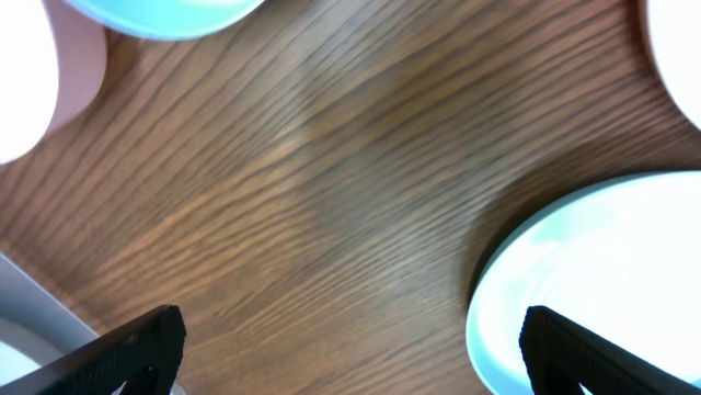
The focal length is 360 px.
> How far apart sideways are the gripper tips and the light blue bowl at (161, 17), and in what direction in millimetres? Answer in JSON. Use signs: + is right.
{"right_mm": -70}
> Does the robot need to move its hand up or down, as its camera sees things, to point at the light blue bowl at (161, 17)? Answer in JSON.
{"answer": "up"}
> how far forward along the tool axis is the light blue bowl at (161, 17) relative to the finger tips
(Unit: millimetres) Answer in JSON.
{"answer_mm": 75}
